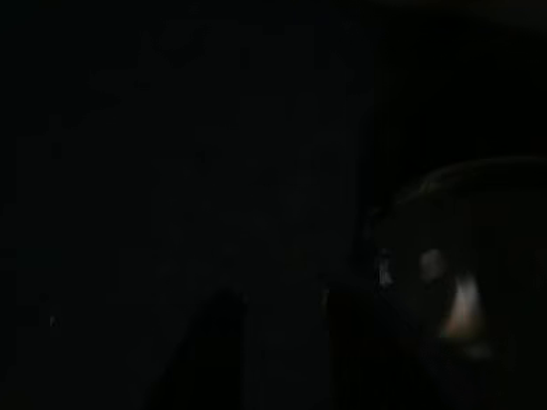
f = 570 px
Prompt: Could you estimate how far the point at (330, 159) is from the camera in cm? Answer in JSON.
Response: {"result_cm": 63.1}

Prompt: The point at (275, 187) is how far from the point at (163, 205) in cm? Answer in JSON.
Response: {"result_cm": 12.7}

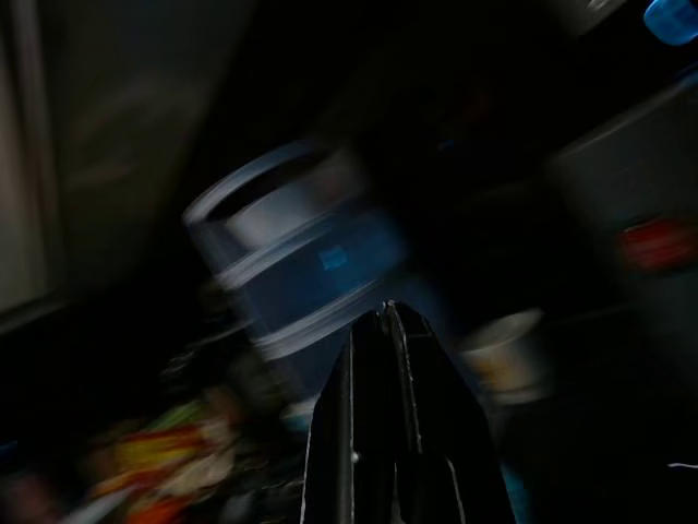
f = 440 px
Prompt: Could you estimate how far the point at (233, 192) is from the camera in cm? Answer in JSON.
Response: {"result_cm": 56.8}

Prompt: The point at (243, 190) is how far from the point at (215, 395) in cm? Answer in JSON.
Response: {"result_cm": 47.8}

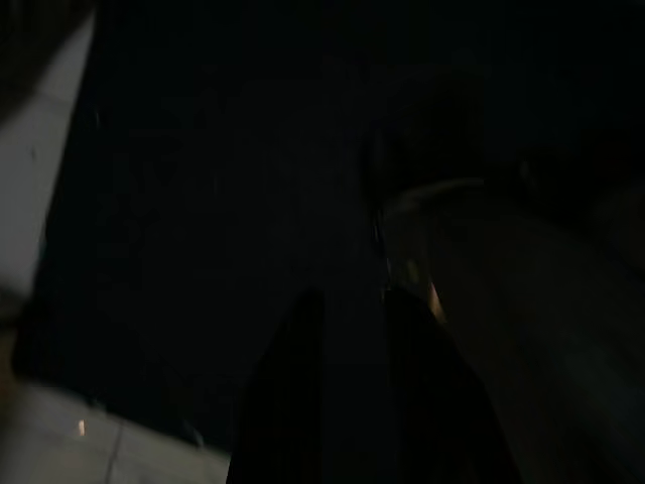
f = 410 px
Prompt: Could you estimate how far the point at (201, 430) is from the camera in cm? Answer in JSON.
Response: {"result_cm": 73.7}

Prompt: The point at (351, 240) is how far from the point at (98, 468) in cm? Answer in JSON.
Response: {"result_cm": 66.2}

